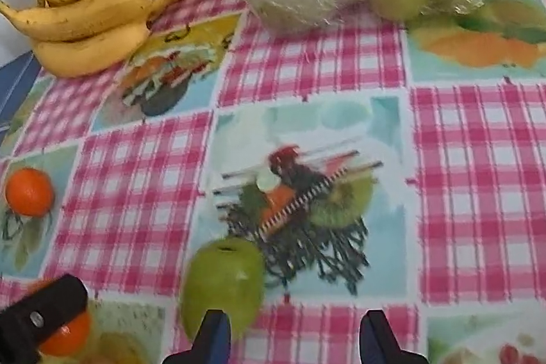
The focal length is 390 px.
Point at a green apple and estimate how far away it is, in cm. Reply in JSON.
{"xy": [221, 288], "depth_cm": 15.0}
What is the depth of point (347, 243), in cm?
18.7
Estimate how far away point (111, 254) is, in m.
0.229
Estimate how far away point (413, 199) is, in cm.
18.5
